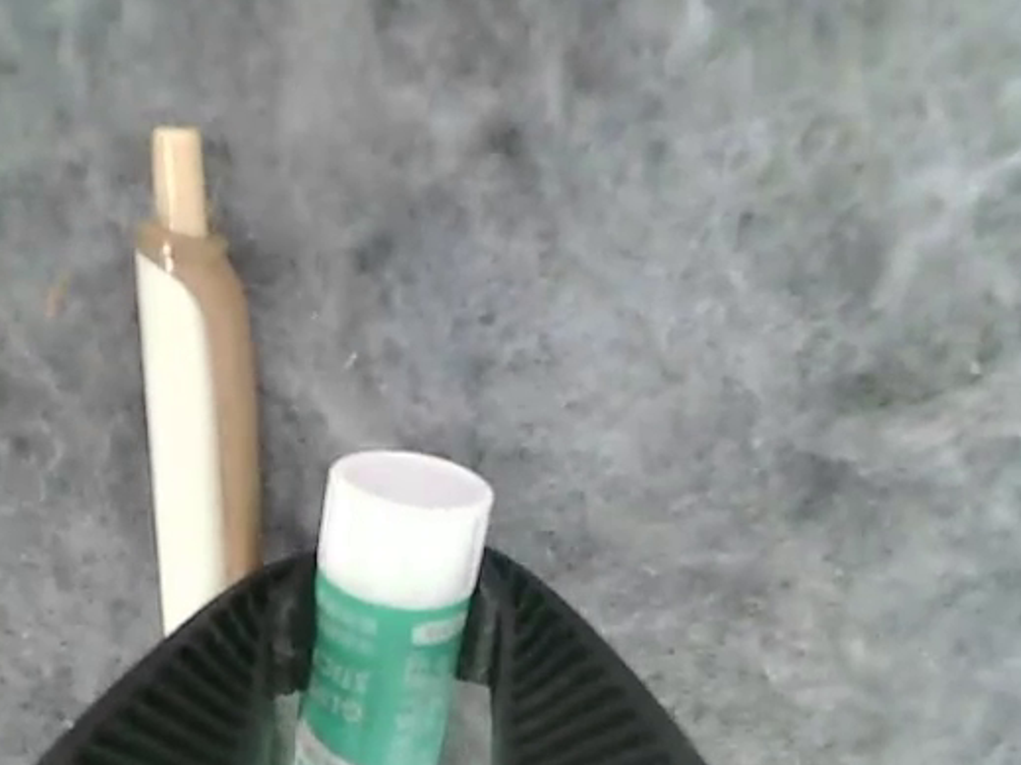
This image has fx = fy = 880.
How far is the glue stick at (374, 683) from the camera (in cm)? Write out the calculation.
Physical size ≈ 1.9 cm
Edges: (311, 675), (452, 694)
Size in the image = √((452 - 311)² + (694 - 675)²) = 142 px
Depth = focal length × physical size / size in the image = 880 × 1.9 / 142 = 11.8 cm
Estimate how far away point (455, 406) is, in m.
0.121
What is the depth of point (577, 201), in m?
0.113
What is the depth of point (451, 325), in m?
0.118
